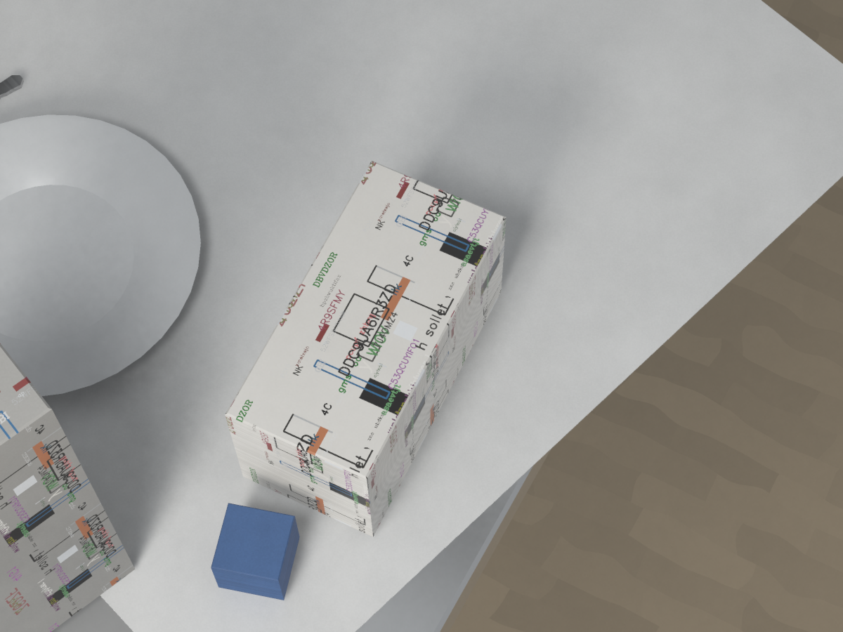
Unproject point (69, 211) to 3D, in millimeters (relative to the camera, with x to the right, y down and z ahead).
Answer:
(-164, -49, 822)

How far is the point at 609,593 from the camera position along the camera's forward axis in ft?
5.60

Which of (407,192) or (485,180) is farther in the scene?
(485,180)

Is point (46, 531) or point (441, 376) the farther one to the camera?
point (441, 376)

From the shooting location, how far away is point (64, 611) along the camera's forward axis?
733mm

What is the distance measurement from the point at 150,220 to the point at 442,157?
140mm

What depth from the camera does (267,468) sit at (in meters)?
0.74

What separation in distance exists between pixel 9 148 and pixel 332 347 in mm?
214

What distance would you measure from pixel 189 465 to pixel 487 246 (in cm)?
16.4

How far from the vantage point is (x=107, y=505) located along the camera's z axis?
2.504 ft

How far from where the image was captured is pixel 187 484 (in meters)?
0.77

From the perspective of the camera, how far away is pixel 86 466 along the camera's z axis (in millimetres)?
771

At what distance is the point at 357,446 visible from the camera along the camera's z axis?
0.70m

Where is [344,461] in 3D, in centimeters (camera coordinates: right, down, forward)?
(-3.0, 5.7, 69.4)

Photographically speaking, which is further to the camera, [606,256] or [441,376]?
[606,256]

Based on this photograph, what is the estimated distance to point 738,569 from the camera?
5.626ft

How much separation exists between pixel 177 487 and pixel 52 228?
0.465ft

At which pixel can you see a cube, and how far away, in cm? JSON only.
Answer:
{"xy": [256, 551], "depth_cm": 72.4}
